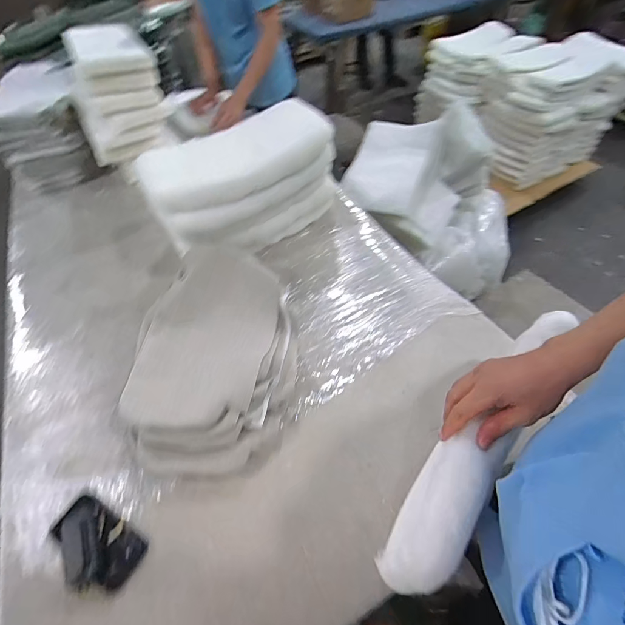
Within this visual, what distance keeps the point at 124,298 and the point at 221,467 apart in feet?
1.73

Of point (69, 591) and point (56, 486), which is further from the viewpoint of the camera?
point (56, 486)

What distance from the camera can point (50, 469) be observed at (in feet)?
2.21

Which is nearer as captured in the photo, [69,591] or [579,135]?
[69,591]

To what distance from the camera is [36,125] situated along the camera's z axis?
3.642ft

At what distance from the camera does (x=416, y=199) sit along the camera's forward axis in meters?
1.50

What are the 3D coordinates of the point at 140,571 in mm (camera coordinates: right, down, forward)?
(-267, 402, 560)

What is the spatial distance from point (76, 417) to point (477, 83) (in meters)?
2.44

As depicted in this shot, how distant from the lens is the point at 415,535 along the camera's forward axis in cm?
39.7

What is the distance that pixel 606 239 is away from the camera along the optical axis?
1.92m

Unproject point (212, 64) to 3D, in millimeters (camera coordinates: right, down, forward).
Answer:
(-430, -1063, 1544)

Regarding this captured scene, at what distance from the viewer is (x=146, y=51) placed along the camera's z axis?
3.467 feet

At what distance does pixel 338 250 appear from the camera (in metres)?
1.01

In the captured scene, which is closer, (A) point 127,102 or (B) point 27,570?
(B) point 27,570

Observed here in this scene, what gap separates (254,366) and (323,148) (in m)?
0.58

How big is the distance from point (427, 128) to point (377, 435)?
141.9cm

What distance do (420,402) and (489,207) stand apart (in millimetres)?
1502

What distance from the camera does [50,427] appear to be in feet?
2.40

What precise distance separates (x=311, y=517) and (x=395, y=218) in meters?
1.18

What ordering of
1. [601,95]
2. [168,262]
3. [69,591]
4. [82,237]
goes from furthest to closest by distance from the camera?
1. [601,95]
2. [82,237]
3. [168,262]
4. [69,591]

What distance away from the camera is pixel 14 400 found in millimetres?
776

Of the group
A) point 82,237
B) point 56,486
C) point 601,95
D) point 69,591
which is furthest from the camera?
point 601,95

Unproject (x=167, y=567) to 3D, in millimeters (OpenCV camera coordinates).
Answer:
(-221, 388, 551)
